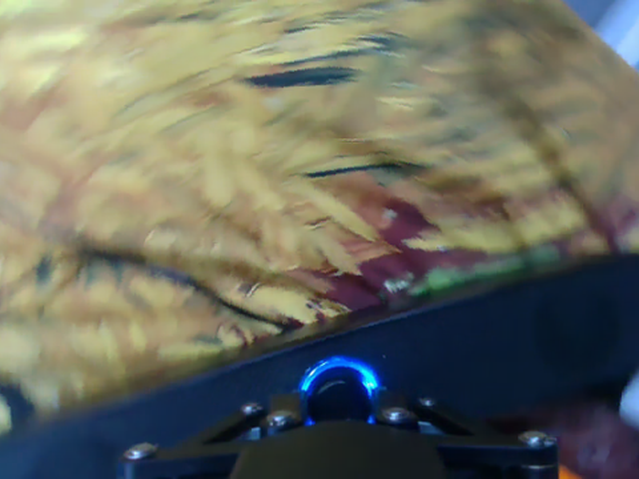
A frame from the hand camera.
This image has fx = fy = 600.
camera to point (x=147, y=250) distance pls 31.9 cm
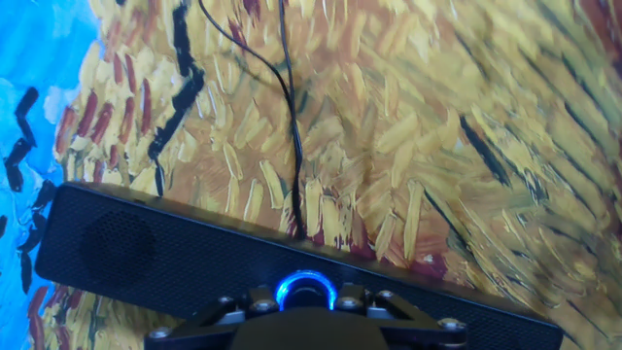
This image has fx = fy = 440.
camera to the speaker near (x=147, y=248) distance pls 24.8 cm
